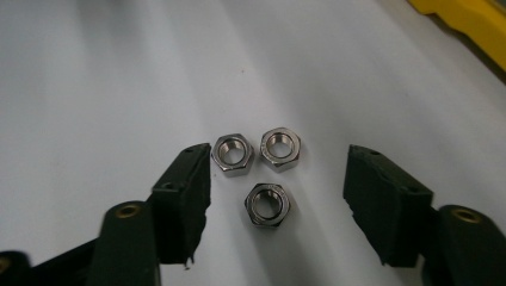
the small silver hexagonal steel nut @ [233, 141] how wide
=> about 20 mm
